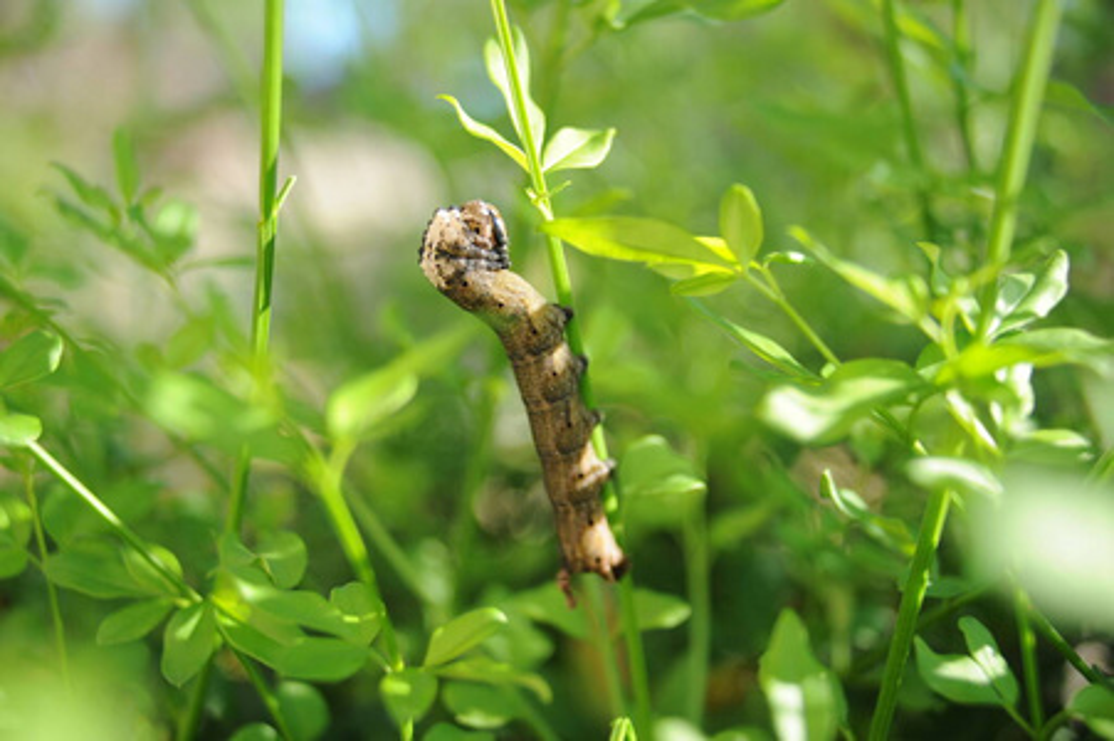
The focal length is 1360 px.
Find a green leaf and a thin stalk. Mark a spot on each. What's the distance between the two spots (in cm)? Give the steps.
Green leaf: at (636, 240), depth ≈ 15.3 cm
Thin stalk: at (50, 586), depth ≈ 17.9 cm
Difference across the image ≈ 8.7 cm
Depth difference = 17.9 − 15.3 = 2.6 cm
Total distance = √(difference across the image² + depth difference²) = √(8.7² + 2.6²) = 9.1 cm
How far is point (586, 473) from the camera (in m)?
0.20
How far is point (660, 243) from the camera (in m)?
0.15
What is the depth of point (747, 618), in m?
0.26
